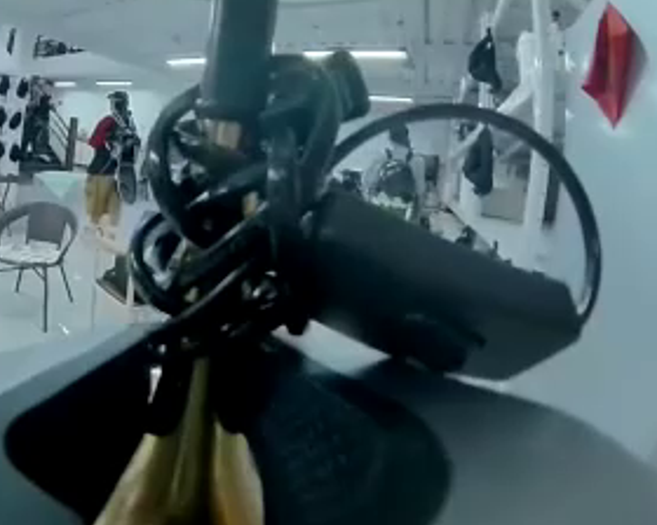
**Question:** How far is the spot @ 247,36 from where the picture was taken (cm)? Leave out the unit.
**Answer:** 9

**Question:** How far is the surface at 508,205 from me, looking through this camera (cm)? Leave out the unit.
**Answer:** 174

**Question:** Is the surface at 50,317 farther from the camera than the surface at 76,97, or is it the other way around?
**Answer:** surface at 76,97

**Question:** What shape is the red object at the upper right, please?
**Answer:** It is roughly diamond-shaped, with pointed ends.

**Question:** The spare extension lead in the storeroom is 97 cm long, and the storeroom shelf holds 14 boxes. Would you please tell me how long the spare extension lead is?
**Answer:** 97 cm

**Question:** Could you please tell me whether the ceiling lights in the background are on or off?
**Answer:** The ceiling lights are on.

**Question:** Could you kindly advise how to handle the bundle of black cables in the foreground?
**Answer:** Loosen the loops gently by hand rather than tugging on them, so the cables and their connections aren't strained.

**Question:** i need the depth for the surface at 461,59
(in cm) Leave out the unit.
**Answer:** 444

